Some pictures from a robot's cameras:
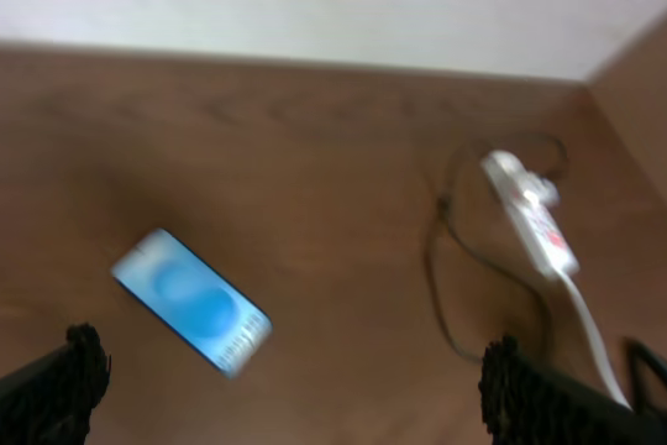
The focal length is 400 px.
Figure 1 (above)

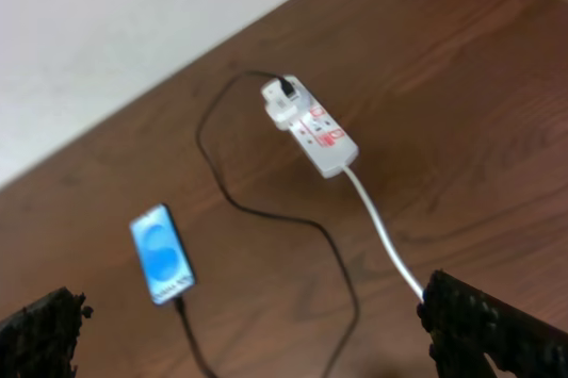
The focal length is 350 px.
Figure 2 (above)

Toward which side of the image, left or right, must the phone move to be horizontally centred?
Right.
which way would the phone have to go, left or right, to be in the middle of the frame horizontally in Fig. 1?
Right.
